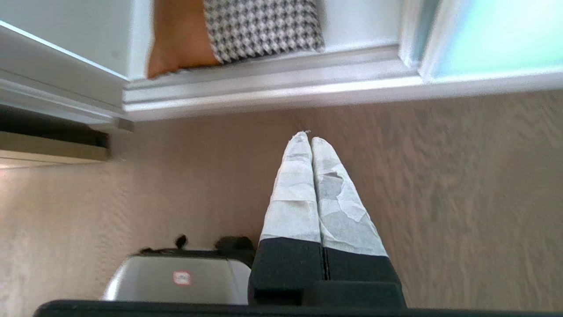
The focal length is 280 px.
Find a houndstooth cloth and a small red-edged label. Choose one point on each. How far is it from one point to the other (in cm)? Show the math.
Houndstooth cloth: pixel (257, 27), depth: about 59.6 cm
Small red-edged label: pixel (180, 276), depth: about 50.3 cm
Offset across the image: about 50.4 cm
Depth offset = 59.6 - 50.3 = 9.3 cm
Straight-line distance = sqrt(offset across the image^2 + depth offset^2) = sqrt(50.4^2 + 9.3^2) = 51.3 cm
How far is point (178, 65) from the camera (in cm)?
68.5
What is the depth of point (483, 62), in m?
0.476
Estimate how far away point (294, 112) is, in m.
0.747
